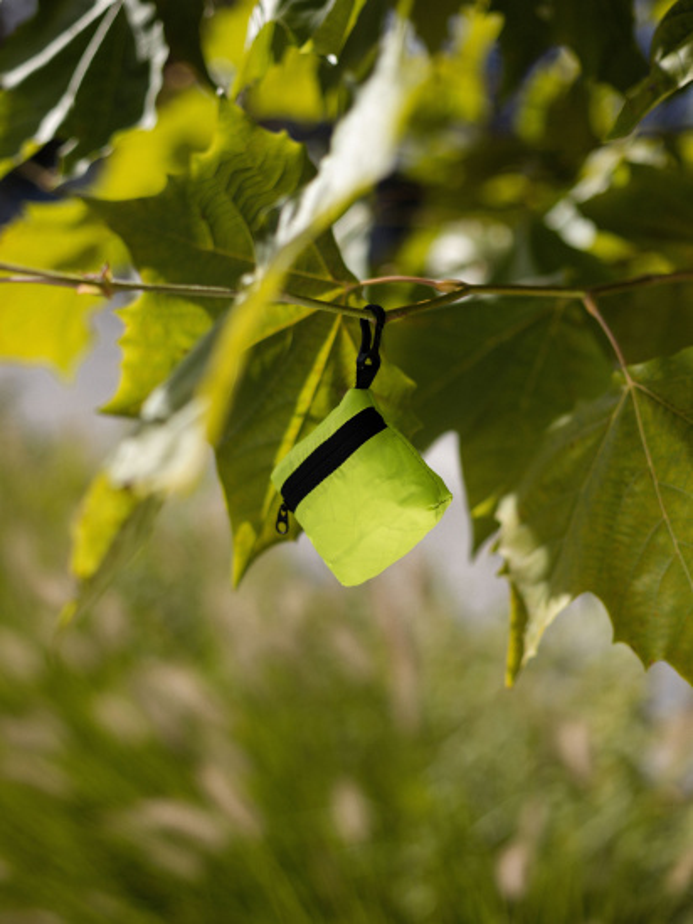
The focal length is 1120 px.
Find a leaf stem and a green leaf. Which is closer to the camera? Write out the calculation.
Leaf stem: at (608, 332), depth ≈ 64.6 cm
Green leaf: at (323, 202), depth ≈ 52.6 cm
Depths: 52.6 < 64.6
Closer to the camera: green leaf
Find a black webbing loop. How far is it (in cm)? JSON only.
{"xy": [370, 349], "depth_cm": 57.6}
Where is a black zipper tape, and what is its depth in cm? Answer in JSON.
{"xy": [327, 460], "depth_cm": 53.8}
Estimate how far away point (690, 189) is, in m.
0.821
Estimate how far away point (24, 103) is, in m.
0.708
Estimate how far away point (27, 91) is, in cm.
71.2
